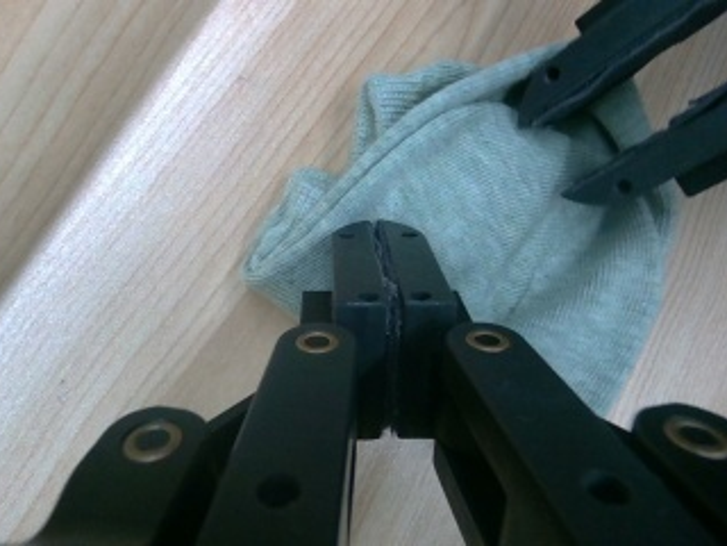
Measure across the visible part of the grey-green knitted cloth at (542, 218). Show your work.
Real size ≈ 7.2 cm
Endpoints: (353, 157), (665, 259)
Size in the image = √((665 − 353)² + (259 − 157)²) = 328 px
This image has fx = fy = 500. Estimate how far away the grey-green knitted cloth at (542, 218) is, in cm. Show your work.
Distance = focal length × real size / size in the image = 500 × 7.2 / 328 = 11.0 cm
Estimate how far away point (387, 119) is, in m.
0.103
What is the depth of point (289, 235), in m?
0.103
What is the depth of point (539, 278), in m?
0.106
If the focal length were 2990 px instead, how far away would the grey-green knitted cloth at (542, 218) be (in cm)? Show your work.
Distance = focal length × real size / size in the image = 2990 × 7.2 / 328 = 65.6 cm
